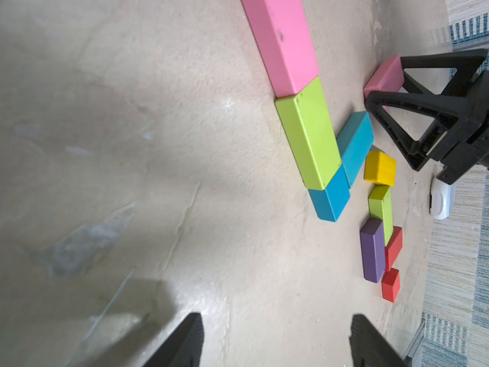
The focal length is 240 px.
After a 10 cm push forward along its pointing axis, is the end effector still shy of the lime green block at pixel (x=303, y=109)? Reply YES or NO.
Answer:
NO.
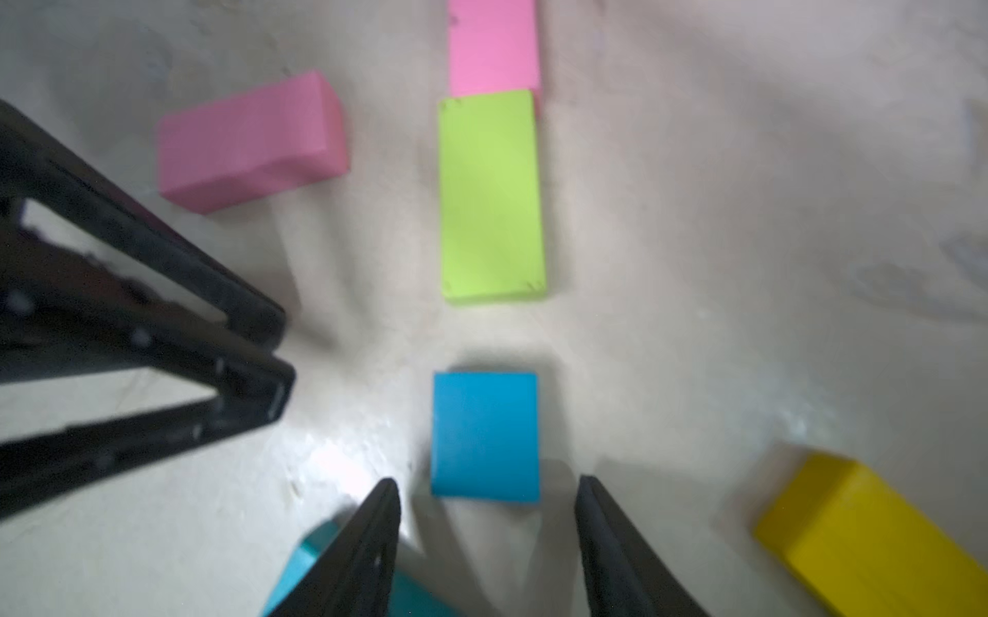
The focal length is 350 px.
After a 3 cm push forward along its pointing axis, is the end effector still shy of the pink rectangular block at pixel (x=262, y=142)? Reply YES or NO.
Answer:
YES.
